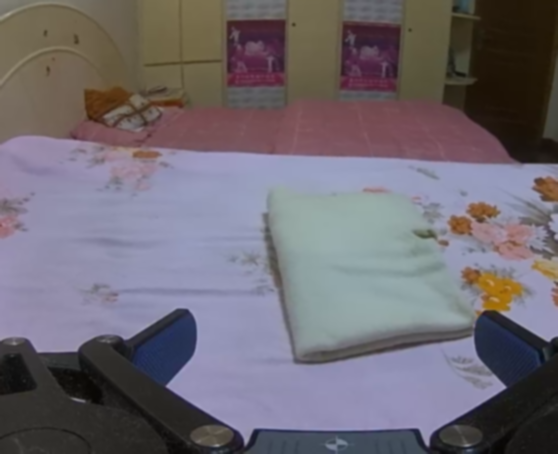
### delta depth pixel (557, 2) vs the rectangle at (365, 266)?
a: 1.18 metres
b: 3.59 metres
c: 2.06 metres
c

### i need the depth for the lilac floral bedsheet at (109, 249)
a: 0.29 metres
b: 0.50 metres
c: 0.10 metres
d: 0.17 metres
b

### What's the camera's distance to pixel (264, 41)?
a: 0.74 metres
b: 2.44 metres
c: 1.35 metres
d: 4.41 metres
b

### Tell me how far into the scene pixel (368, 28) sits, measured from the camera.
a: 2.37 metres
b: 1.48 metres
a

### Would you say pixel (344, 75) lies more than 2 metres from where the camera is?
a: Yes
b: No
a

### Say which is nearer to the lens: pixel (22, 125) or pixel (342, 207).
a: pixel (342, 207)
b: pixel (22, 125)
a

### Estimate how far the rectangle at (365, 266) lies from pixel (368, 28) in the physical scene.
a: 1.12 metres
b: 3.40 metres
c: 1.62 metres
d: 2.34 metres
d

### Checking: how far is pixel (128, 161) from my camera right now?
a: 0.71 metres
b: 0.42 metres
a

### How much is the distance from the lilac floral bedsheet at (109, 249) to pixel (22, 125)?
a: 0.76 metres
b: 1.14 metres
b

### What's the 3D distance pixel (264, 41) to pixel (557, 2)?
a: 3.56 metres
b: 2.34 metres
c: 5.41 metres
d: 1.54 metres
b

